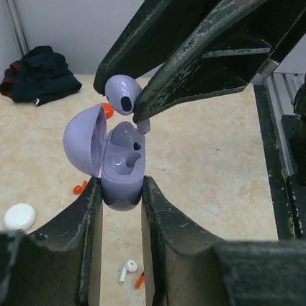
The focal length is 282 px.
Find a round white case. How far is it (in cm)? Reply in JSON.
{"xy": [20, 216], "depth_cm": 43.5}
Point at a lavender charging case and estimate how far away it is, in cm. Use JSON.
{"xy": [124, 168], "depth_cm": 12.8}
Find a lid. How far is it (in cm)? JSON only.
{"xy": [83, 143], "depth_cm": 12.1}
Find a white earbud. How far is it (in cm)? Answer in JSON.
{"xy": [129, 269], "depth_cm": 37.0}
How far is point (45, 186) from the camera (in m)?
0.507
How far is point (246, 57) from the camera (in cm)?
13.8
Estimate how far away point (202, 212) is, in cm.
43.9
